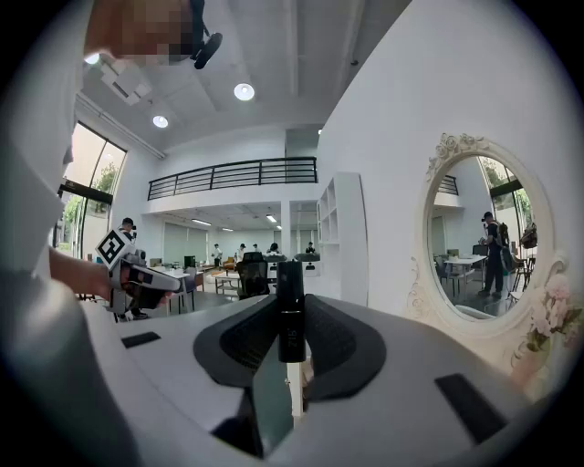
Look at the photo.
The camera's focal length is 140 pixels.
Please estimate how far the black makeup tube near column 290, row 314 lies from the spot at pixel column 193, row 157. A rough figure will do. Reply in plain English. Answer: That's roughly 5.9 metres.
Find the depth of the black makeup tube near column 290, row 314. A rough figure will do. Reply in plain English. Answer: 0.1 metres.
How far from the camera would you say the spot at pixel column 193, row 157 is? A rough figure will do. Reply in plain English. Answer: 4.0 metres, roughly.
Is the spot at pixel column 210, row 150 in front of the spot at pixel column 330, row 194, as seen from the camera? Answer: Nope
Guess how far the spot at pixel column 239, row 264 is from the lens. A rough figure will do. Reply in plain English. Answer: About 2.1 metres.
